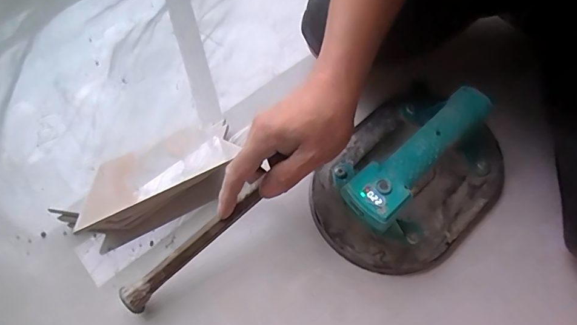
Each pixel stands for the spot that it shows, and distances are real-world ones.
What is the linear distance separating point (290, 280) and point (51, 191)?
0.79 m

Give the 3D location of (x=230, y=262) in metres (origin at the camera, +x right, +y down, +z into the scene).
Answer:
(-0.058, 0.100, 0.405)

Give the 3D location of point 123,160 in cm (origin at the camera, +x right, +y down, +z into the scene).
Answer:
(-16.6, -0.2, 40.1)

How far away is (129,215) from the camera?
1.301 ft

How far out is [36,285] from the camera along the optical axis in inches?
15.32

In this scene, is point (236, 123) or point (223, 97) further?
point (236, 123)

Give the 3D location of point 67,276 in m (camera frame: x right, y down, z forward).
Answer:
(-0.219, 0.113, 0.395)

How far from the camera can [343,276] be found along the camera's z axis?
41.1 centimetres

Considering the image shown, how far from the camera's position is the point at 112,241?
409 millimetres

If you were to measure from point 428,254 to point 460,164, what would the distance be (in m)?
0.12

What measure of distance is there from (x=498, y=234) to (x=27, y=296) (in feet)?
1.59

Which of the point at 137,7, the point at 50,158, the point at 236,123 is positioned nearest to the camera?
the point at 50,158

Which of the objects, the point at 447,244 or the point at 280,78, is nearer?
the point at 447,244

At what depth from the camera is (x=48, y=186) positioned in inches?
36.94

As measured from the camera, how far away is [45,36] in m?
0.83

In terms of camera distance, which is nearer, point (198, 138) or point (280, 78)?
point (198, 138)

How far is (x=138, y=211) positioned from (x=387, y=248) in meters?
0.25

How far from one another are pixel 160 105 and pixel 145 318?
42.08 inches

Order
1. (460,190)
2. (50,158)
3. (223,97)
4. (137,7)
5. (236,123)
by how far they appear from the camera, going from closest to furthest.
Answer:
(460,190)
(50,158)
(137,7)
(223,97)
(236,123)

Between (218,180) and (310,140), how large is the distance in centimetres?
14.6

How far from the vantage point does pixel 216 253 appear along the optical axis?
0.41 metres

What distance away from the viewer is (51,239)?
40.9 centimetres

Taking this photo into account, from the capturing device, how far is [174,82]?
1.37 m
